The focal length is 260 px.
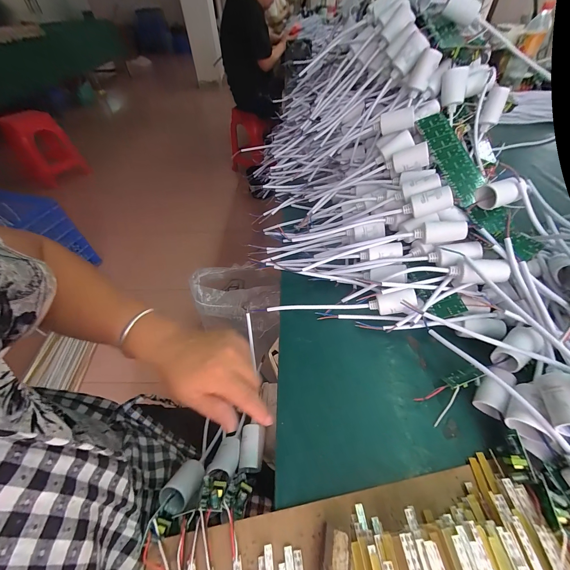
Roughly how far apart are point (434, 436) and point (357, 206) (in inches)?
12.26

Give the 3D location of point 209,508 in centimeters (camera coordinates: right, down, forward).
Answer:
(-6.5, 19.1, 22.3)

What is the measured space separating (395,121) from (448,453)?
1.336 ft

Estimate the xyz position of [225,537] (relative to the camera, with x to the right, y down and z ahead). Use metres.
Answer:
(-0.047, 0.202, 0.209)

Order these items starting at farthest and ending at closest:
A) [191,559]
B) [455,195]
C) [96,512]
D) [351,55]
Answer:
[351,55] > [455,195] > [191,559] > [96,512]

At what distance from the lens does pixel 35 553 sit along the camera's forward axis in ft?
0.434

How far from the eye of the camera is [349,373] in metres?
0.297

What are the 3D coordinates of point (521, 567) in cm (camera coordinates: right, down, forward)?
(15.2, 18.2, 16.8)

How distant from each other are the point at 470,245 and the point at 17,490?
420mm

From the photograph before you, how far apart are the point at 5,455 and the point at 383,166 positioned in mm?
462

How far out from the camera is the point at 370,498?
221 millimetres

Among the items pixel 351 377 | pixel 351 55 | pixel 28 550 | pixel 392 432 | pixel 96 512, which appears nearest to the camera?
pixel 28 550

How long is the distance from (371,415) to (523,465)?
0.122 meters

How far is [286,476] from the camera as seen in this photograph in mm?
234

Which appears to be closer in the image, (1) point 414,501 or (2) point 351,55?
(1) point 414,501

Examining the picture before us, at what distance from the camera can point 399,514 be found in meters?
0.213

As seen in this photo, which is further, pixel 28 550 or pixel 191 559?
pixel 191 559

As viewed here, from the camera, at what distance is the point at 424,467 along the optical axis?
0.237 meters

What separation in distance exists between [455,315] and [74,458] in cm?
36.8

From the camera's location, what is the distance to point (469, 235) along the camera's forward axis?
30.5 centimetres

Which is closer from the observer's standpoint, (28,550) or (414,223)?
(28,550)

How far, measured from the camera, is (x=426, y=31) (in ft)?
1.188

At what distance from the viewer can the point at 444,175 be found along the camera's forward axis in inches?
13.54
